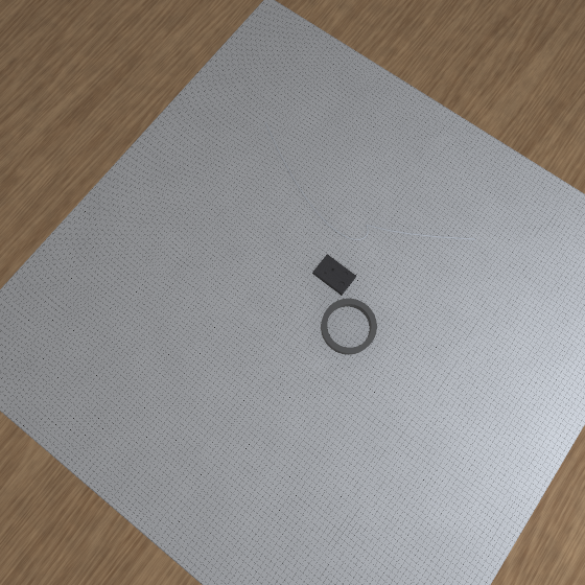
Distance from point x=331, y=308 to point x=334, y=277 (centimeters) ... 6.0
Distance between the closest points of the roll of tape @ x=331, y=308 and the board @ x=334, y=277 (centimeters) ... 1.1
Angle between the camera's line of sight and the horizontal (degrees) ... 77
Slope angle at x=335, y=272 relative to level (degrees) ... 1
